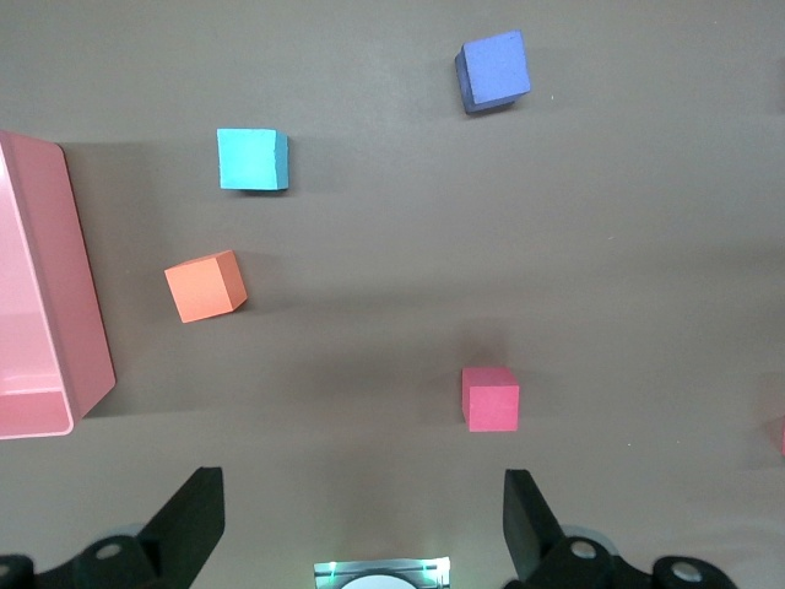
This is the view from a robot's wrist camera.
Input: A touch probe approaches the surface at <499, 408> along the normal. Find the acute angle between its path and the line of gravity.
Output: 1 deg
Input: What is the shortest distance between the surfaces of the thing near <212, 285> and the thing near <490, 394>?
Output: 0.274 m
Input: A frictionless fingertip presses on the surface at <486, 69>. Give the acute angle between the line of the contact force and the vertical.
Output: 2 deg
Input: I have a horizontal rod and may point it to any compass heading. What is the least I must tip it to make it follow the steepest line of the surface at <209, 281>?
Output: 3 deg
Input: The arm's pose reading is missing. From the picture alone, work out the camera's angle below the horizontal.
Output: 76 deg
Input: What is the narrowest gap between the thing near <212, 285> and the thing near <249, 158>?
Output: 0.073 m
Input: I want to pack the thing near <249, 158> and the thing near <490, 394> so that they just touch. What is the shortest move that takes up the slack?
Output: 0.300 m
